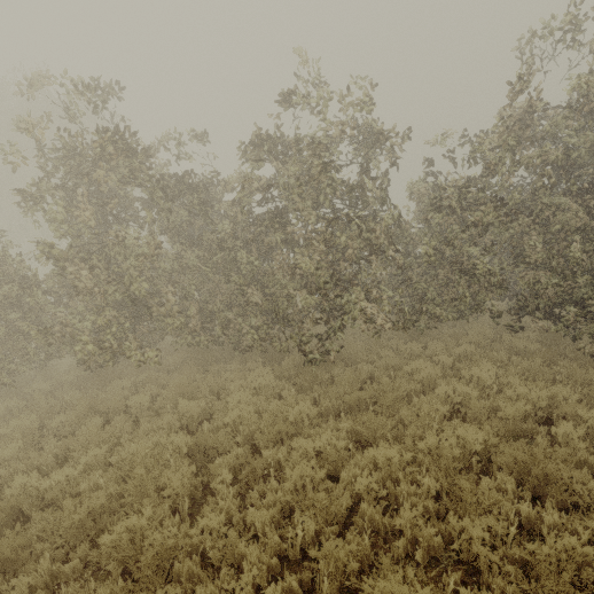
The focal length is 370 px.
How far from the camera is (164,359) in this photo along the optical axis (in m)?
12.0

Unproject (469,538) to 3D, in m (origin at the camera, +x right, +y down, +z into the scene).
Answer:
(2.15, 3.00, 4.30)

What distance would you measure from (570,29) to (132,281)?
10737mm

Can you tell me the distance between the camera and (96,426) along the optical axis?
25.6ft

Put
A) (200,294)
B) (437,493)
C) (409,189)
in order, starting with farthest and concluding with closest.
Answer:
1. (200,294)
2. (409,189)
3. (437,493)

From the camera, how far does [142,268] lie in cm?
960

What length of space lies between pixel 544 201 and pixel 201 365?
371 inches

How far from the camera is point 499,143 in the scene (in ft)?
25.1

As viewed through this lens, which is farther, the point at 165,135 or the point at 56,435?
the point at 165,135

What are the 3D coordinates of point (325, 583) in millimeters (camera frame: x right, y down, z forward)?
(302, 3068, 3730)

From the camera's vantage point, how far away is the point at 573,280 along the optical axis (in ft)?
25.3

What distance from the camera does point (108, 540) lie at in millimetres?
4414

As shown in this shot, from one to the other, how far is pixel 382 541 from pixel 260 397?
4243 millimetres

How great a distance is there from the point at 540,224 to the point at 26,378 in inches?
573

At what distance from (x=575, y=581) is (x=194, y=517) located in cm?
478

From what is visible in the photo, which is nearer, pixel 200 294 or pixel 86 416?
pixel 86 416

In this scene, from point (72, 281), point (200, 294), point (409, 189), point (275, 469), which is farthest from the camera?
point (200, 294)

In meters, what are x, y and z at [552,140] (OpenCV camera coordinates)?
(5.55, -3.38, 8.03)

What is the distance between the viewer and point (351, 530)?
15.3ft

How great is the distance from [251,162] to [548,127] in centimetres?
641

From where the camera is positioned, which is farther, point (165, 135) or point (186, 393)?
point (165, 135)

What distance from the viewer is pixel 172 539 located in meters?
4.45

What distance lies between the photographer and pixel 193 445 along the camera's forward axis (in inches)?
256
